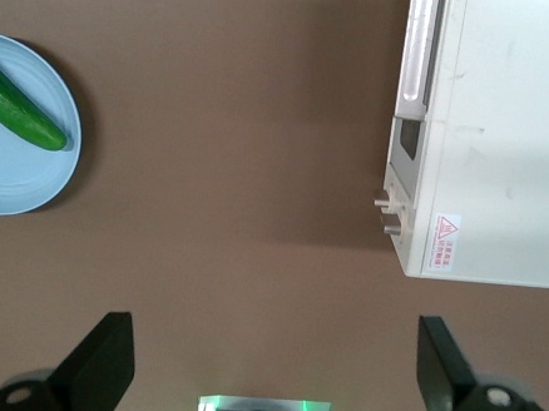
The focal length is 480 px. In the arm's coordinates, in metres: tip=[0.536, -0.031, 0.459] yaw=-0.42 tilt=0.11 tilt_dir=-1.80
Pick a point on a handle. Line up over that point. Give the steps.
Handle: at (421, 36)
Spot straight below the gripper: (301, 108)
Offset right in the picture ≈ 0.104 m
Offset up in the picture ≈ 0.086 m
Picture right, in the arm's axes = (cos(yaw), sin(yaw)) = (cos(-0.42), sin(-0.42)) = (0.913, -0.408)
Picture up, in the arm's axes = (-sin(yaw), cos(yaw)) = (0.408, 0.913)
Move = offset right × picture right + offset up × picture up = 0.104 × (0.913, -0.408) + 0.086 × (0.408, 0.913) = (0.130, 0.036) m
Goal = tip + move = (0.536, -0.031) + (0.130, 0.036) = (0.666, 0.005) m
Length of the move = √(0.130² + 0.036²) = 0.135 m
Lined up before moving (within 0.02 m)? 0.135 ≥ 0.02, so no
